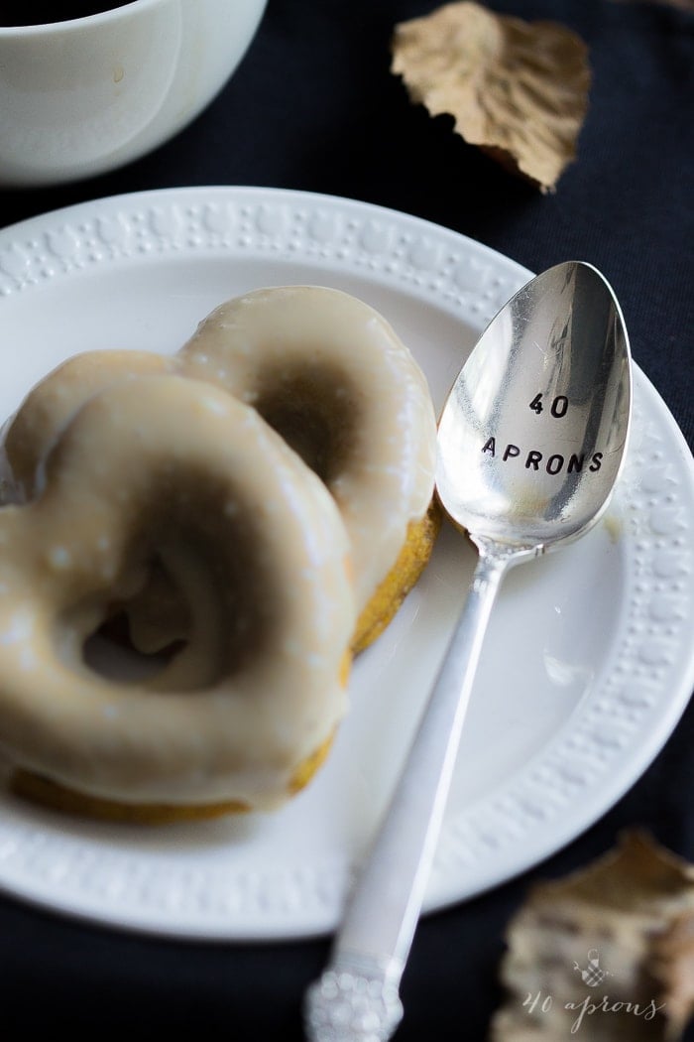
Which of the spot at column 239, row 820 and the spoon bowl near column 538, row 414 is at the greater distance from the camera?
spoon bowl near column 538, row 414
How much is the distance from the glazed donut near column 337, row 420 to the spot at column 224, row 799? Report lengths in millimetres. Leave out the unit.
78
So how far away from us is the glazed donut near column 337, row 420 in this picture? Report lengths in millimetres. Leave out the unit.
322
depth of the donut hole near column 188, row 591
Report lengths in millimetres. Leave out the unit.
296
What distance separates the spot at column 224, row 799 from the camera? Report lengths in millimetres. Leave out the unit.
286
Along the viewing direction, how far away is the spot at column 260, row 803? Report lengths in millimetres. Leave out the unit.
287
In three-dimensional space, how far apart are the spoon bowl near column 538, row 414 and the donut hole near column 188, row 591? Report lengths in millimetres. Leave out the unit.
87
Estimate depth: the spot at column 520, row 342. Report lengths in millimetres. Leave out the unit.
348
